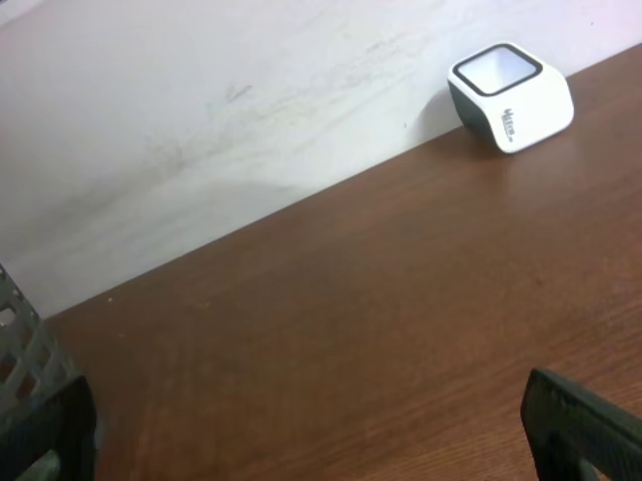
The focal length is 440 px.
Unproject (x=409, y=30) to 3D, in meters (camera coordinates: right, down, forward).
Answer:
(0.111, -0.264, 0.545)

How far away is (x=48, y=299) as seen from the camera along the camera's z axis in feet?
2.23

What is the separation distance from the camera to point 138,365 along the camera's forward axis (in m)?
0.46

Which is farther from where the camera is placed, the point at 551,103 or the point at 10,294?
the point at 551,103

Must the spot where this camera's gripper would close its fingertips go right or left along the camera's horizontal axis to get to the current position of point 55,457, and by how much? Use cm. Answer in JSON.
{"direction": "left", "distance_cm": 4.8}

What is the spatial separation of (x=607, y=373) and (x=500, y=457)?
79 millimetres

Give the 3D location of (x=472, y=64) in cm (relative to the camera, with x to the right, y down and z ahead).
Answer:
(18.0, -21.0, 51.9)

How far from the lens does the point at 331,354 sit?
0.35 m

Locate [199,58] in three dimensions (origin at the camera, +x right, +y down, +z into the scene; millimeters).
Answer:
(-151, -227, 536)

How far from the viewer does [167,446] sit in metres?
0.34

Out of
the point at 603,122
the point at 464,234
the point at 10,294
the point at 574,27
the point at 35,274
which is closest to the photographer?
the point at 10,294

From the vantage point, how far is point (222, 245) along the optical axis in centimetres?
62.6

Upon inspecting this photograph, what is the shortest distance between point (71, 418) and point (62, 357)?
13.55 inches

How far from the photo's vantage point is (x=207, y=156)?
596mm

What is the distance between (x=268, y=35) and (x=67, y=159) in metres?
0.32

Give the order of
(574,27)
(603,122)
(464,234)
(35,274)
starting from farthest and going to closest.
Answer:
(35,274)
(574,27)
(603,122)
(464,234)

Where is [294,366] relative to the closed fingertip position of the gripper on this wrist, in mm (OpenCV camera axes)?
(-19, 71, 265)

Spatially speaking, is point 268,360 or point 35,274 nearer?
point 268,360

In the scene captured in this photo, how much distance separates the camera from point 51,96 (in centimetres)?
54.0

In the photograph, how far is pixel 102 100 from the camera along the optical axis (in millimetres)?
548

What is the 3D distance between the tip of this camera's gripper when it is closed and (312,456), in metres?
0.22

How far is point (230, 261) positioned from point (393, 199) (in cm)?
22.6

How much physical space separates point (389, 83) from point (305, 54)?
0.383 feet

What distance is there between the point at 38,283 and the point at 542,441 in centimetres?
75.5

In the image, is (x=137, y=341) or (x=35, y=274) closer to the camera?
(x=137, y=341)

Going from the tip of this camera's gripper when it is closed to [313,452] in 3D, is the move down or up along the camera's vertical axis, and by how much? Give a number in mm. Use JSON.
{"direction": "down", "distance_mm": 106}

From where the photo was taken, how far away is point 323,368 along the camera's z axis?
0.34m
